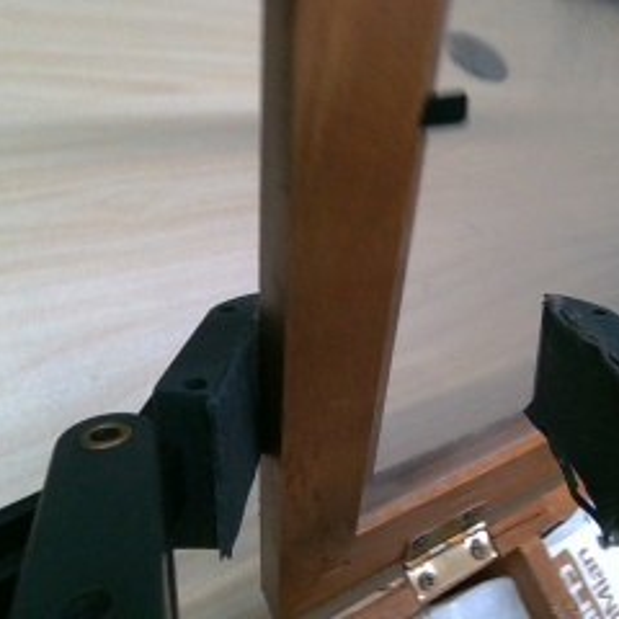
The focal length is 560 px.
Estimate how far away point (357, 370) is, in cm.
7.7
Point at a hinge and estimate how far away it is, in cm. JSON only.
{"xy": [442, 560], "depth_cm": 13.0}
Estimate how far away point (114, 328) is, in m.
0.180
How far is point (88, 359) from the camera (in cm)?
17.2
